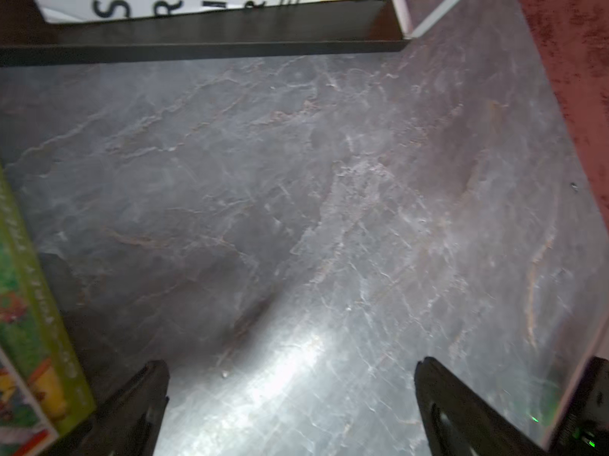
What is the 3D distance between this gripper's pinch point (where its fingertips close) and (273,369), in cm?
5.4

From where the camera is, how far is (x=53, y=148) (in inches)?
4.23

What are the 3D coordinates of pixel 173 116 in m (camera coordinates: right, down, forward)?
(-0.070, -0.055, 0.132)

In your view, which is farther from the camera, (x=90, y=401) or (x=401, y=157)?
(x=401, y=157)

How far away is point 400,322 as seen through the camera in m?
0.18

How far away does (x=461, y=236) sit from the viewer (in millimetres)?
226

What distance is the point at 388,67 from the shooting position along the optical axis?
0.687ft

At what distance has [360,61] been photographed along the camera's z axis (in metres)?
0.20

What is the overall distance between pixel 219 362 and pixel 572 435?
323 millimetres

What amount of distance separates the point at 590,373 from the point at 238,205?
1.319 feet

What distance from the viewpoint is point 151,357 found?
0.383ft

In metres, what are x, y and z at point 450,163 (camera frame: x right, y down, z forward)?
(0.127, -0.053, 0.231)

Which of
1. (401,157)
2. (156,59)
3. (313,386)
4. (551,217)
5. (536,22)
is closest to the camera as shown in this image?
(156,59)

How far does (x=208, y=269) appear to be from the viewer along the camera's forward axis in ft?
0.43

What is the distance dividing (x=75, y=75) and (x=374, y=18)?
195 mm

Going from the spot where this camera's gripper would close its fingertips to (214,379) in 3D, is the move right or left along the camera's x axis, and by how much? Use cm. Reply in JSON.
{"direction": "left", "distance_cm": 4.1}

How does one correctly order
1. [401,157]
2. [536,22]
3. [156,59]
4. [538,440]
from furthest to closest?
[536,22] → [538,440] → [401,157] → [156,59]

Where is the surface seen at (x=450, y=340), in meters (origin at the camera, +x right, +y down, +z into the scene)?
(0.113, 0.082, 0.206)

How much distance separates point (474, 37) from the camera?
27.0 centimetres

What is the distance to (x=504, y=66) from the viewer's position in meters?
0.29

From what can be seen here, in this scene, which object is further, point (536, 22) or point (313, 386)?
point (536, 22)

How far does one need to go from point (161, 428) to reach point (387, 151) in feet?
0.68

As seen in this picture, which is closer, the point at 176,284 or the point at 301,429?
the point at 176,284

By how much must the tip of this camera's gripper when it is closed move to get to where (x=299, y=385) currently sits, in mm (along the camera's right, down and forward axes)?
(2, 35, 52)

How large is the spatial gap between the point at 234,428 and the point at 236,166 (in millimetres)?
130

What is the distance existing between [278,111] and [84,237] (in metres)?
0.12

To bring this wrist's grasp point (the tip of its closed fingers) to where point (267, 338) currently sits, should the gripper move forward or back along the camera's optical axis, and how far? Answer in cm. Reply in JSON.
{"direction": "forward", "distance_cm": 4.7}
